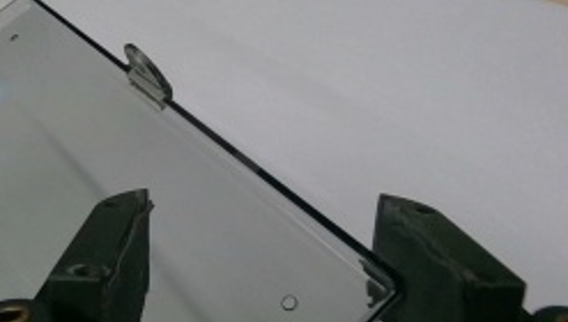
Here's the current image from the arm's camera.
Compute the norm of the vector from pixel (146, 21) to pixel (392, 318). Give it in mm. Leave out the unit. 232
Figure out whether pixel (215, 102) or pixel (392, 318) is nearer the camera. pixel (392, 318)
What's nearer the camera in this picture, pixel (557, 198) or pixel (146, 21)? pixel (557, 198)
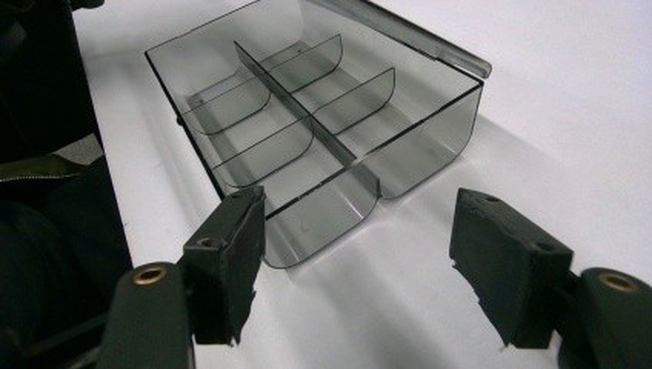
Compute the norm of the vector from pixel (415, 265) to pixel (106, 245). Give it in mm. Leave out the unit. 236
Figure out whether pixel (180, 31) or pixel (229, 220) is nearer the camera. pixel (229, 220)
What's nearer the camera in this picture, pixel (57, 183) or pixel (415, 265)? pixel (415, 265)
